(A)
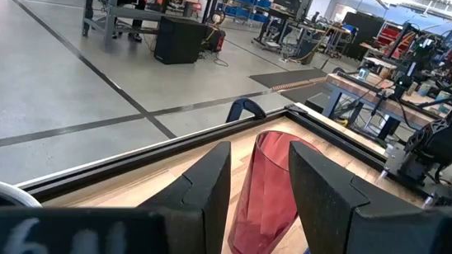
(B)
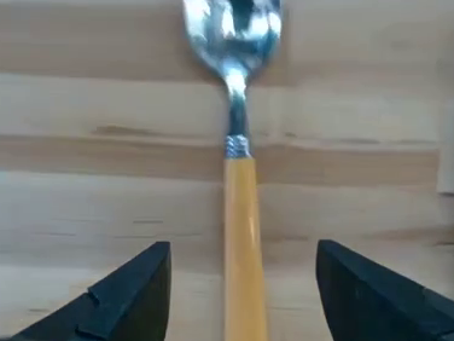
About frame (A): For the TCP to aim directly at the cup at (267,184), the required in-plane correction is 0.8 in to the right and 4.8 in down.
